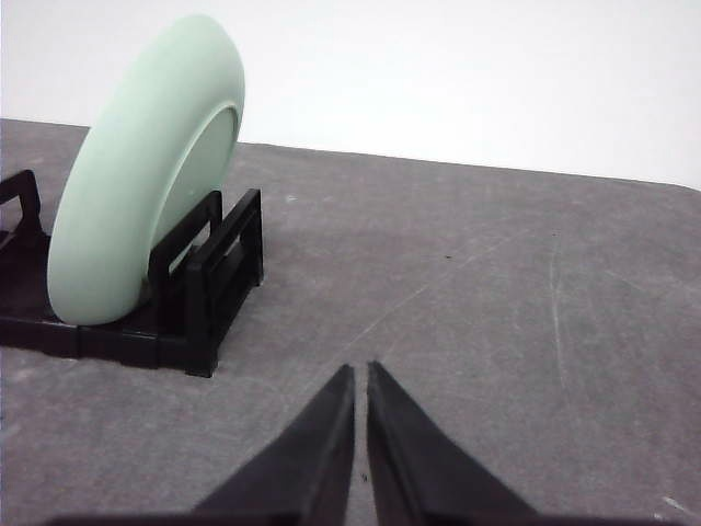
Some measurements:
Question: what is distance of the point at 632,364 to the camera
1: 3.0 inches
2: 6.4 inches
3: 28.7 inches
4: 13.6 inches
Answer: 4

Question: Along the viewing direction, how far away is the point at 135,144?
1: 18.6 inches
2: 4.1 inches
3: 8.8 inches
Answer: 3

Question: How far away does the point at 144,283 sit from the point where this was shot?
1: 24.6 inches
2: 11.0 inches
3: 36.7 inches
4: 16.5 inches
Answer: 2

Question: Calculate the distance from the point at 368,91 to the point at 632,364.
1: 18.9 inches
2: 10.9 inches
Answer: 1

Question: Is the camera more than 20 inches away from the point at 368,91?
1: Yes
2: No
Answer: 1

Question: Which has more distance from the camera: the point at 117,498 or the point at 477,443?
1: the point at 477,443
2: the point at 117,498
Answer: 1

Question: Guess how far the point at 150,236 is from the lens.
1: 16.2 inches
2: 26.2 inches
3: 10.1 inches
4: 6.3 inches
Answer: 3

